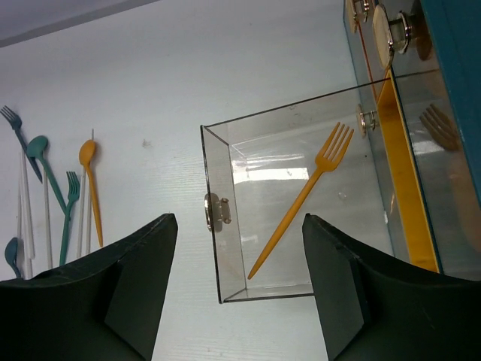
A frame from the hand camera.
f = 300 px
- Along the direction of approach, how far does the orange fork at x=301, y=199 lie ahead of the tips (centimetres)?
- 14.5 cm
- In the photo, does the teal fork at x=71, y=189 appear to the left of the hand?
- yes
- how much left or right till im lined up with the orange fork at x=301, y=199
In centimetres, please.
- right 7.9 cm
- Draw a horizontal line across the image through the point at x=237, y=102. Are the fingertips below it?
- yes
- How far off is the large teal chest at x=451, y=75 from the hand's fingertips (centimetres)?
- 12.2 cm
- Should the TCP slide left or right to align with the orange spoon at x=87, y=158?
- left
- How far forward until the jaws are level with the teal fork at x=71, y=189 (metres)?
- 0.222 m
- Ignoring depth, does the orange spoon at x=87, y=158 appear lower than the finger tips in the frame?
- no
